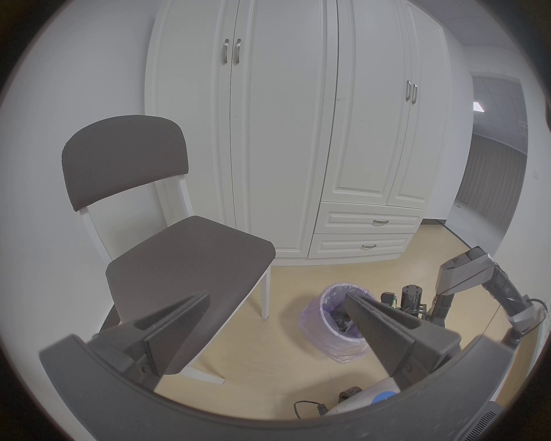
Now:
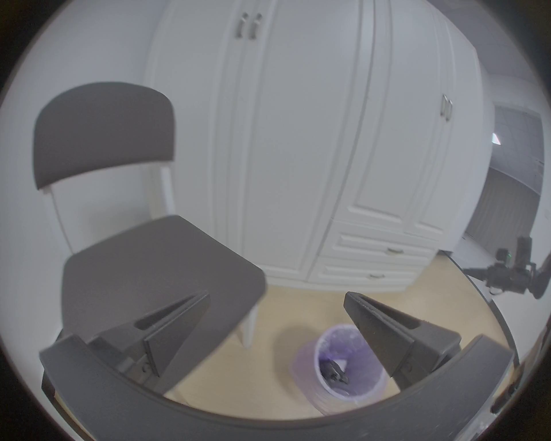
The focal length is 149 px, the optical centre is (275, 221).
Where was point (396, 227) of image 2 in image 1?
[377, 202]
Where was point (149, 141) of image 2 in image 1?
[167, 160]
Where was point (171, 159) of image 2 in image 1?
[186, 173]
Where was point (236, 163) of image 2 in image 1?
[236, 167]
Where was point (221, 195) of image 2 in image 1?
[227, 194]
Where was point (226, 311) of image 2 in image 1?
[251, 269]
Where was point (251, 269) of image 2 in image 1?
[263, 242]
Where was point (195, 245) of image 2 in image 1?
[218, 233]
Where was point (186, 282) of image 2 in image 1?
[219, 256]
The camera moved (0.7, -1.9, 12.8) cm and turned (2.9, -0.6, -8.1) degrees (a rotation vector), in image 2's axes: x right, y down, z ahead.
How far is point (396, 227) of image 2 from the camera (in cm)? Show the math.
Match in image 1: (377, 202)
Lens distortion: too large to triangulate
Estimated depth ≈ 55.3 cm
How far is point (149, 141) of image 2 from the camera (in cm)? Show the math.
Match in image 1: (167, 160)
Lens distortion: too large to triangulate
Estimated depth ≈ 27.5 cm
